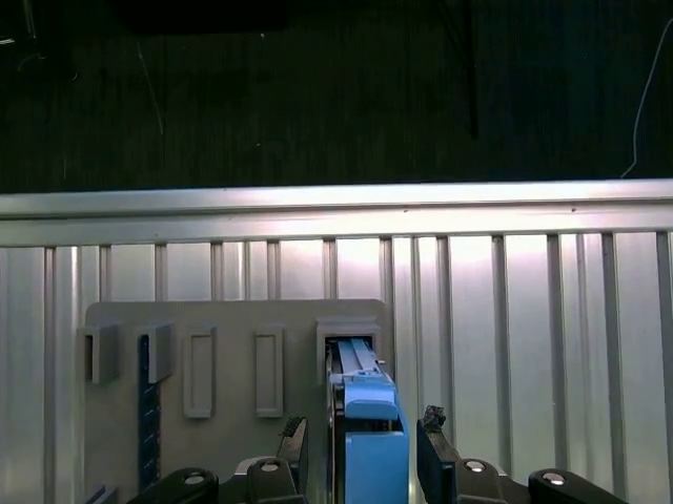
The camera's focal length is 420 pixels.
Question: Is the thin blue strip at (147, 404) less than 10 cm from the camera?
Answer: No.

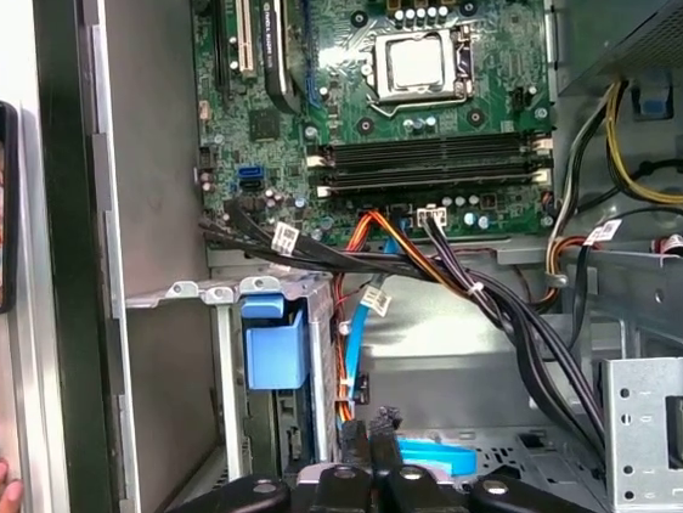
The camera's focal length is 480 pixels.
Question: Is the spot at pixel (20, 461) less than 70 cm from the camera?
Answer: Yes.

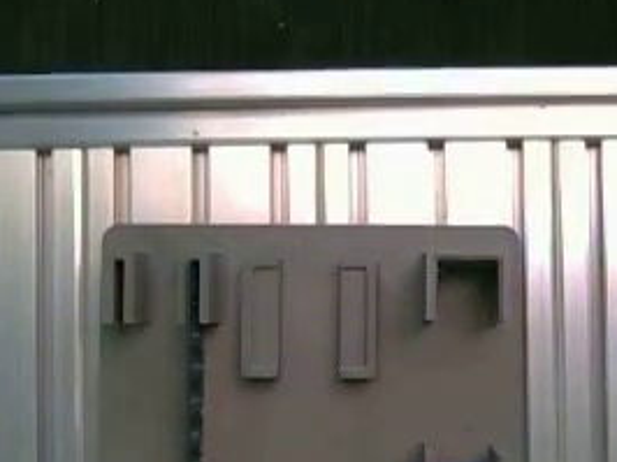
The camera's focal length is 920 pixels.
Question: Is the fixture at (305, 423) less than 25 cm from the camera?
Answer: No.

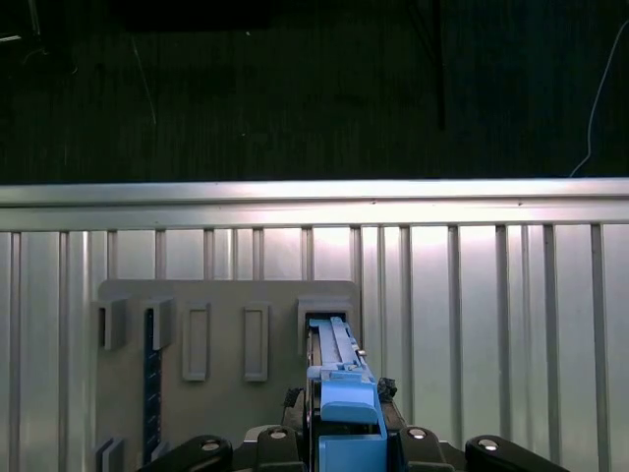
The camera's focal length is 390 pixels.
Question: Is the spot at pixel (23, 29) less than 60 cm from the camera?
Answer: No.

